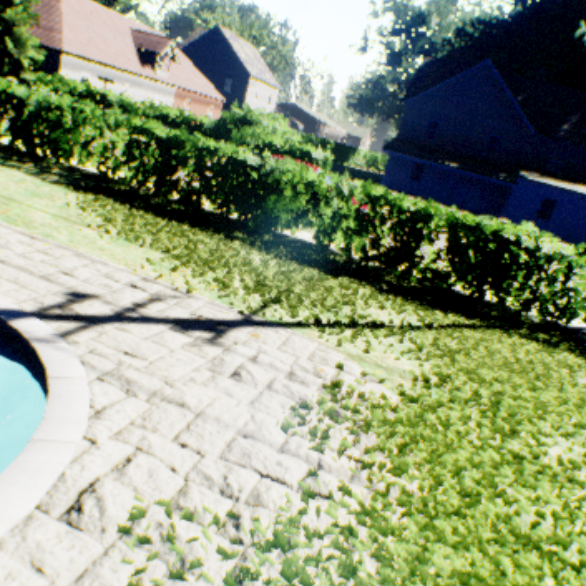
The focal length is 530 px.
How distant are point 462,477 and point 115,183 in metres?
12.1

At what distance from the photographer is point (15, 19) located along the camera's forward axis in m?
33.2

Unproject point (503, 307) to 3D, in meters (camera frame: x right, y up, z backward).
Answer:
(4.44, -0.34, -11.32)

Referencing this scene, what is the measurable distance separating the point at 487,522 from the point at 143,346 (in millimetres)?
3707

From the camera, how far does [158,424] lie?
14.3 feet

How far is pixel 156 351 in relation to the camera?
5626 millimetres

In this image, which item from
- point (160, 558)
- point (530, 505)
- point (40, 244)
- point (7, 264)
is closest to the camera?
point (160, 558)

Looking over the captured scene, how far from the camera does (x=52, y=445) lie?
12.1 feet

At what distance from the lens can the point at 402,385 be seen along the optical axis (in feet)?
21.1

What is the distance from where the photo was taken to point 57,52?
118ft

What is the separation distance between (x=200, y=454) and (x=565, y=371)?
6808 millimetres

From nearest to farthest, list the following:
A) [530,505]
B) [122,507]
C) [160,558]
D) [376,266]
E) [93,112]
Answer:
1. [160,558]
2. [122,507]
3. [530,505]
4. [376,266]
5. [93,112]

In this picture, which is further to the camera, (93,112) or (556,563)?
(93,112)

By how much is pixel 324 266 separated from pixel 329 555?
27.4 feet

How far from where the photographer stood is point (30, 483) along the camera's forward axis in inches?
130

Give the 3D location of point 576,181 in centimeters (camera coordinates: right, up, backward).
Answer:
(2143, 830, -4130)

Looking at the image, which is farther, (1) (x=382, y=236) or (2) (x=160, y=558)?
(1) (x=382, y=236)

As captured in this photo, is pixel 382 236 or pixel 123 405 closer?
pixel 123 405

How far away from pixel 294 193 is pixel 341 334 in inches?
203

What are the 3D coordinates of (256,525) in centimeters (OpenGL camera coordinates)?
(-25, -157, -348)

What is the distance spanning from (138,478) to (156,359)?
191 cm

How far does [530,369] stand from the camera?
332 inches

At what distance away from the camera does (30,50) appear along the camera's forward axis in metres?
34.5
